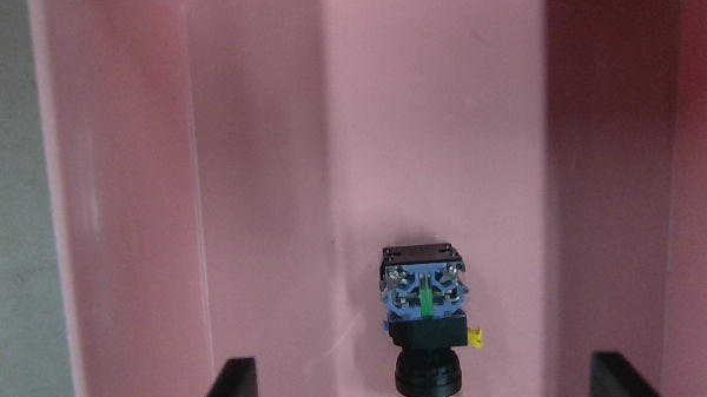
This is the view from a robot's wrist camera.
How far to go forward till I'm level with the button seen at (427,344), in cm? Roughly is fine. approx. 6 cm
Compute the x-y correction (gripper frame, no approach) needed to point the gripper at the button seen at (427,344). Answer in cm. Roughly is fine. 1 cm to the right / 2 cm down
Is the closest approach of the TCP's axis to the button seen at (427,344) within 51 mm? yes
